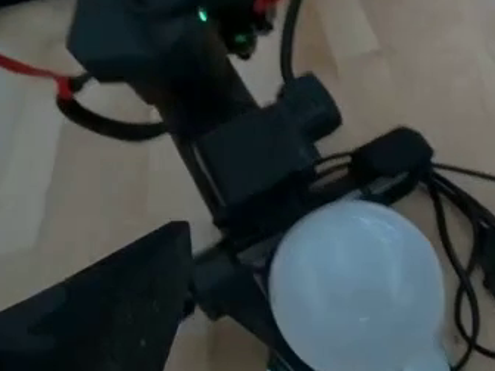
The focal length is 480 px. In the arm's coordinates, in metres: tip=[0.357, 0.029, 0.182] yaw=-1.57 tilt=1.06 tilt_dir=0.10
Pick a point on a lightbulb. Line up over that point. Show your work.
Lightbulb: pixel (355, 277)
Going straight down, the gripper lands at: (355, 328)
Offset right in the image ≈ 0.001 m
Offset up in the image ≈ 0.013 m
Image right, in the arm's axes = (cos(yaw), sin(yaw)) = (cos(-1.57), sin(-1.57)) = (0.001, -1.000)
Image up, in the arm's axes = (-sin(yaw), cos(yaw)) = (1.000, 0.001)
Move = offset right · image right + offset up · image up = 0.001 · (0.001, -1.000) + 0.013 · (1.000, 0.001) = (0.013, -0.001) m
Target = tip + move = (0.357, 0.029) + (0.013, -0.001) = (0.370, 0.028) m
Distance to move = √(0.013² + (-0.001)²) = 0.013 m
Already lined up (within 0.02 m)? 0.013 < 0.02, so yes
